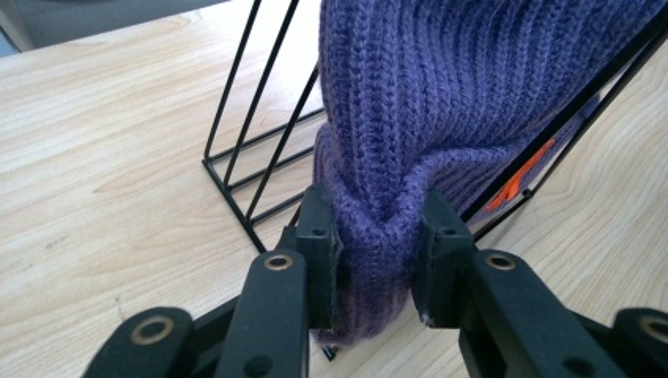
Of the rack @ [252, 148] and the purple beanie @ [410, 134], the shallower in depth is the purple beanie.
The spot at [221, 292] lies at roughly 7.8 inches from the camera.
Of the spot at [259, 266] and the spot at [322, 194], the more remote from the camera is the spot at [322, 194].
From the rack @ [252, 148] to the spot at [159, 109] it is 3.4 inches.
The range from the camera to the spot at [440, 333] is 7.7 inches.
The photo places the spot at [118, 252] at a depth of 8.0 inches.
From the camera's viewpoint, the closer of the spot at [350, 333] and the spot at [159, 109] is the spot at [350, 333].
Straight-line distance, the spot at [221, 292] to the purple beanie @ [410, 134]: 6.2 inches.
